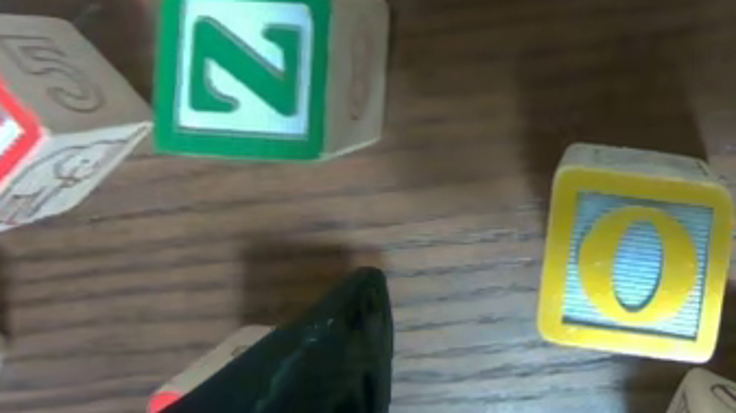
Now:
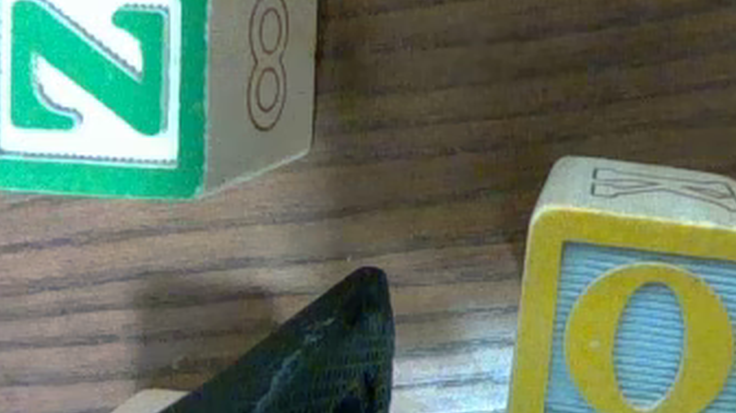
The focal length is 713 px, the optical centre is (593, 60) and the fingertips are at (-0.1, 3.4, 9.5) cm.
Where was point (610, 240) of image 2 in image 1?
[610, 190]
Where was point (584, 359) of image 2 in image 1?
[591, 274]
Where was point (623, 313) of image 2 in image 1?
[619, 243]
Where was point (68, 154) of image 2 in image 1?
[229, 129]
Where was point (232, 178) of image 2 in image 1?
[338, 150]
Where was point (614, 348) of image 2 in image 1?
[612, 268]
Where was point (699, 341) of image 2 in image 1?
[673, 263]
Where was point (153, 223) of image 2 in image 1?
[256, 195]
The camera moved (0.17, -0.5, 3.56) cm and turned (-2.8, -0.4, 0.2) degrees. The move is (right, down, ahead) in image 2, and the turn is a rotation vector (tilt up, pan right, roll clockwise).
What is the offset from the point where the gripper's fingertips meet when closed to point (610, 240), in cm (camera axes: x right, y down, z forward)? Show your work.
In image 1: (610, 190)
Lens distortion: small
With the camera's turn undone = (610, 190) rotated by (2.8, 0.4, -0.2) degrees = (615, 154)
Shift in y = 154 - 240 = -86 px
Pixels from centre = 154 - 60 = 94 px
Depth = (focal length * move down - pixels from centre * move ahead) / shift = (713 * (-0.5) - 94 * 3.56) / (-86) = (-356.5 - 334.64) / (-86) = -691.14 / (-86) = 8.0 cm
Right of the camera = (x - centre x) * depth / focal length = (610 - 593) * 8.0 / 713 = 0.2 cm
Down from the camera = (y - centre y) * depth / focal length = (240 - 60) * 8.0 / 713 = 2.0 cm
Offset = (right, down, depth) - fingertips = (0.2, 2.0, 8.0) - (-0.1, 3.4, 9.5) = (0.3, -1.4, -1.5) cm
Between the fingers? no
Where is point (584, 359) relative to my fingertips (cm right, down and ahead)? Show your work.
In image 1: (591, 274)
Lens distortion: small
With the camera's turn undone = (591, 274) rotated by (2.8, 0.4, -0.2) degrees = (597, 237)
Shift in y = 237 - 359 = -122 px
Pixels from centre = 237 - 60 = 177 px
Depth = (focal length * move down - pixels from centre * move ahead) / shift = (713 * (-0.5) - 177 * 3.56) / (-122) = (-356.5 - 630.12) / (-122) = -986.62 / (-122) = 8.1 cm
Right of the camera = (x - centre x) * depth / focal length = (584 - 593) * 8.1 / 713 = -0.1 cm
Down from the camera = (y - centre y) * depth / focal length = (359 - 60) * 8.1 / 713 = 3.4 cm
Offset = (right, down, depth) - fingertips = (-0.1, 3.4, 8.1) - (-0.1, 3.4, 9.5) = (0.0, 0.0, -1.4) cm
Between the fingers? yes
